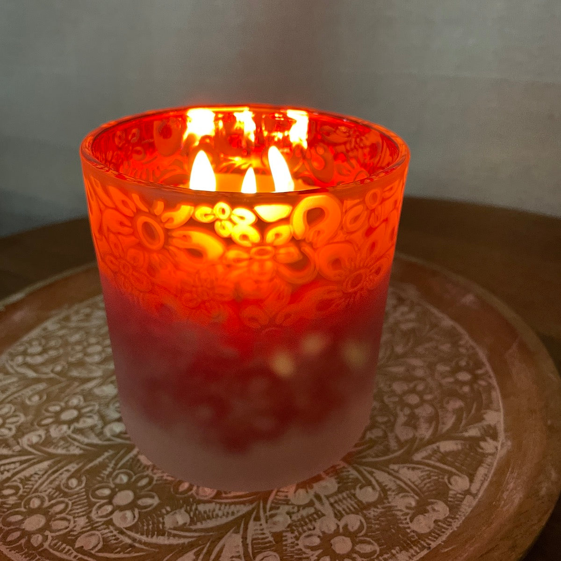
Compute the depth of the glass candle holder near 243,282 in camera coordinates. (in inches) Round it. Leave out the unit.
10
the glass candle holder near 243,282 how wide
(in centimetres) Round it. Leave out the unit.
9
